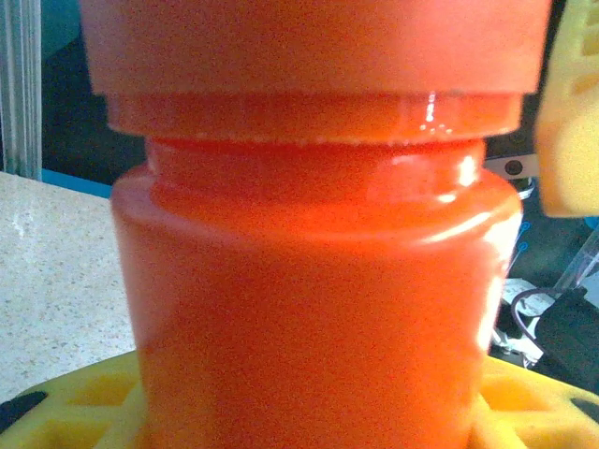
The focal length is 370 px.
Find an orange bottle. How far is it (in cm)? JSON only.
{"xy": [316, 229], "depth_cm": 4.5}
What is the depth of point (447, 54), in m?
0.042
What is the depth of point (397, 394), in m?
0.051
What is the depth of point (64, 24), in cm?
53.0
